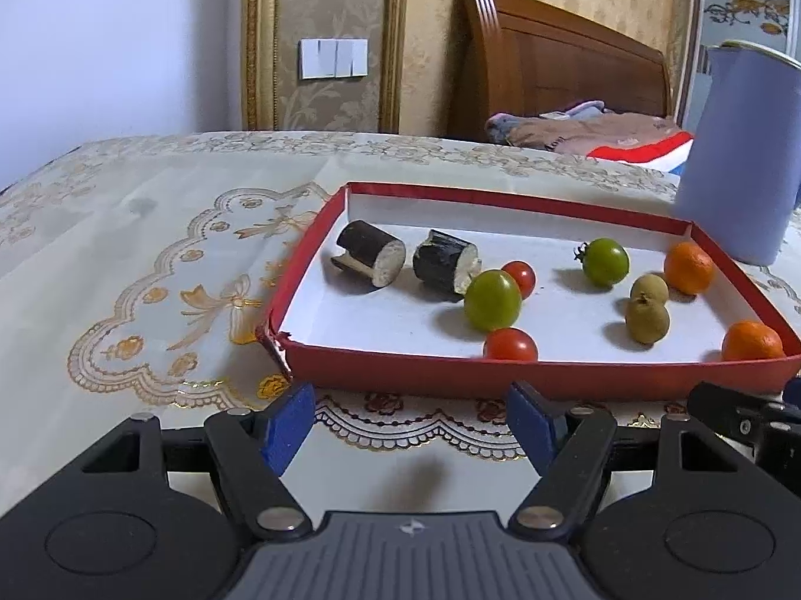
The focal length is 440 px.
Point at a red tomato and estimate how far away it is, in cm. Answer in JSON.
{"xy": [505, 344], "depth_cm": 21.1}
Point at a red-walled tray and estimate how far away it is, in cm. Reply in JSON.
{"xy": [331, 331], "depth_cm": 24.4}
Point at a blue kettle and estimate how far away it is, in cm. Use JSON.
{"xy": [751, 168], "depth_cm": 34.8}
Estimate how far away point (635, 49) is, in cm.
180.2
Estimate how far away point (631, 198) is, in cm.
49.5
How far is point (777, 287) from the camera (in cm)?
33.7
